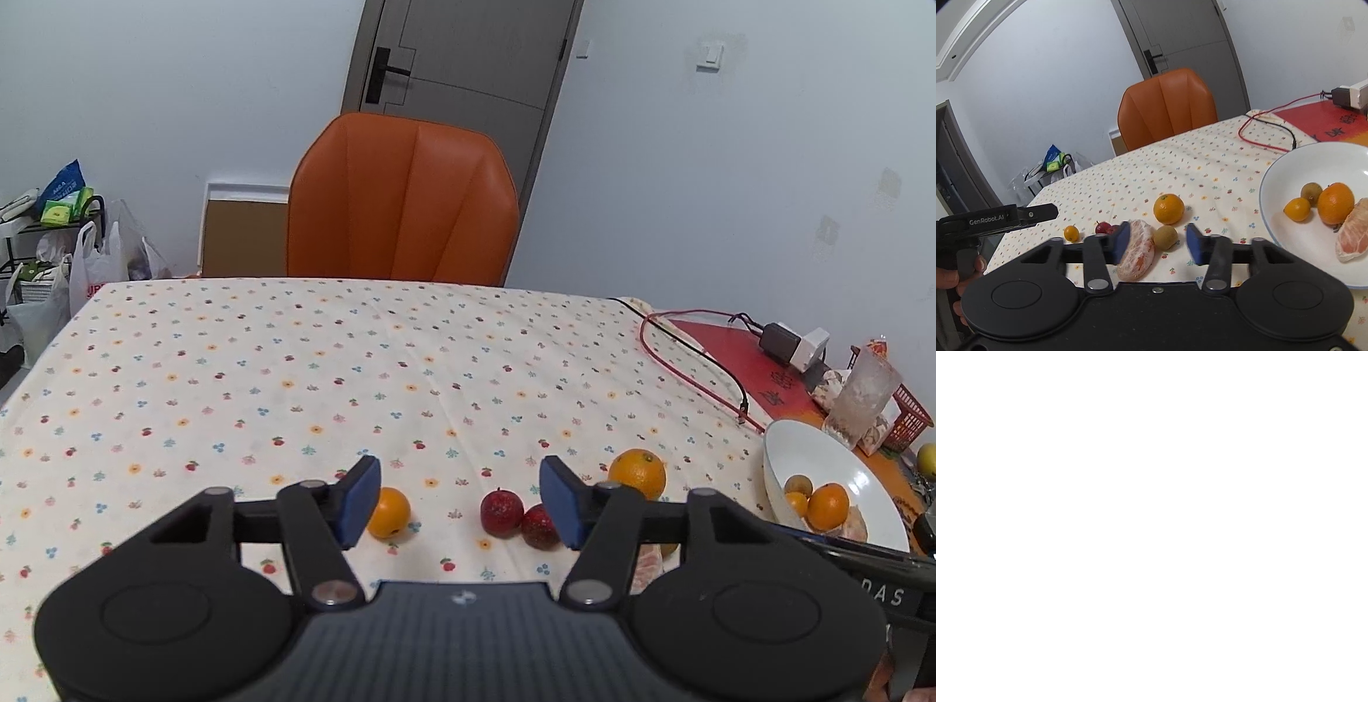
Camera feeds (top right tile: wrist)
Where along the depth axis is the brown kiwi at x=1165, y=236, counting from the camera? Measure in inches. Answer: Somewhere near 8.6 in.
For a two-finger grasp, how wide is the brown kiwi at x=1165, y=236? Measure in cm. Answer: Best guess: 2.9 cm.
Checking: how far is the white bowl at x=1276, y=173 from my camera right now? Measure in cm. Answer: Approximately 20.8 cm.
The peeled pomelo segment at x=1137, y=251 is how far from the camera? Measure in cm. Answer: Around 21.1 cm.
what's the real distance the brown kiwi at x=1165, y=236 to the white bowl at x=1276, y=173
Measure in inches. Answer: Close to 5.9 in.
